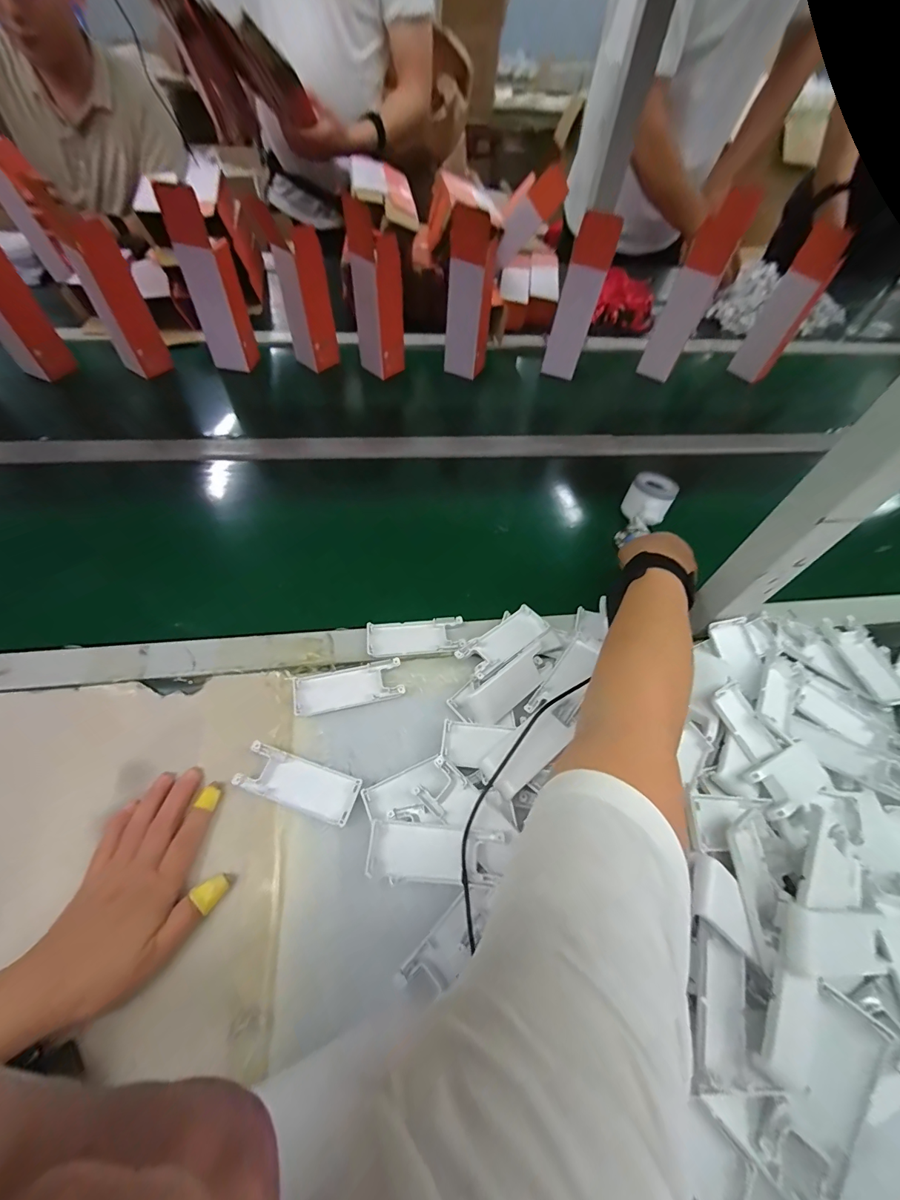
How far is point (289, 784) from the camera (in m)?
0.365
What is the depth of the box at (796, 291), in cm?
74.3
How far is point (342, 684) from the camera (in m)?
0.416
